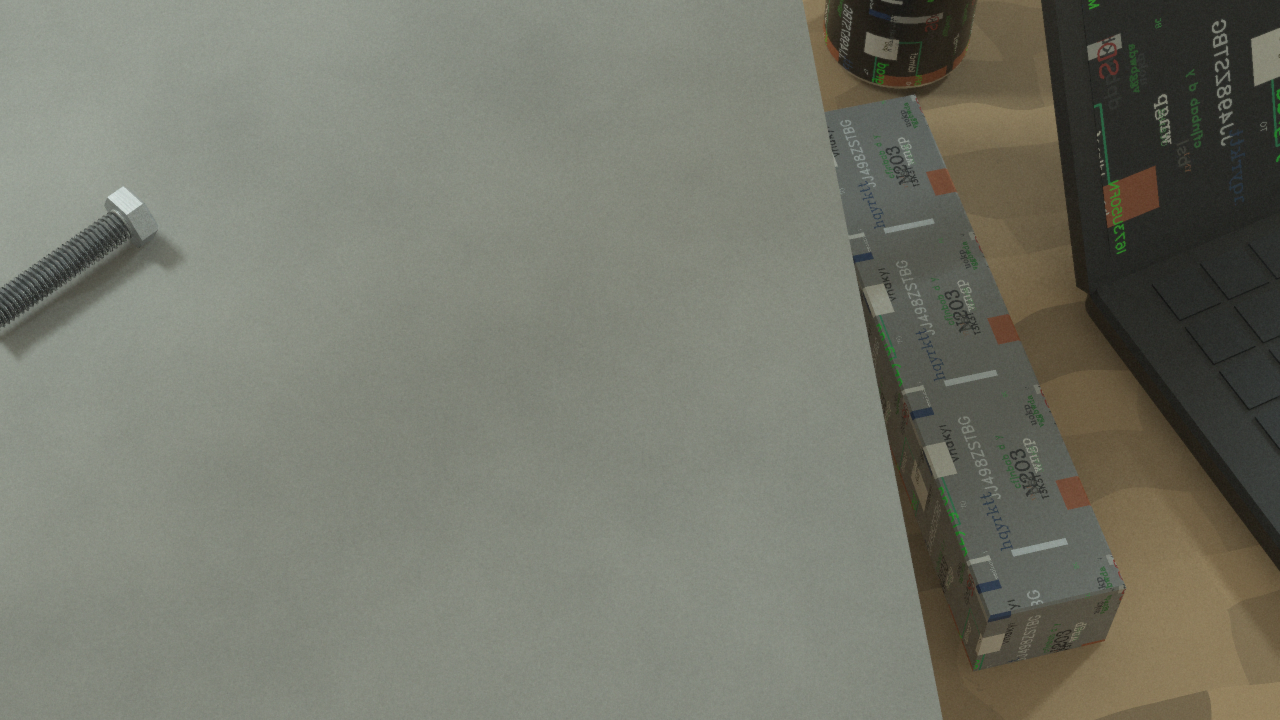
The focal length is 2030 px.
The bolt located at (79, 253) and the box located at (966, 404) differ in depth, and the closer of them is the bolt.
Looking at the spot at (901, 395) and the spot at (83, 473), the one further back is the spot at (901, 395).
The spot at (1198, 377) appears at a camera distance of 644 mm.
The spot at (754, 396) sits 443 mm from the camera.
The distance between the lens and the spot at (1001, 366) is 618 mm.
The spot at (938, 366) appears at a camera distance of 618 mm.
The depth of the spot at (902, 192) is 656 mm.
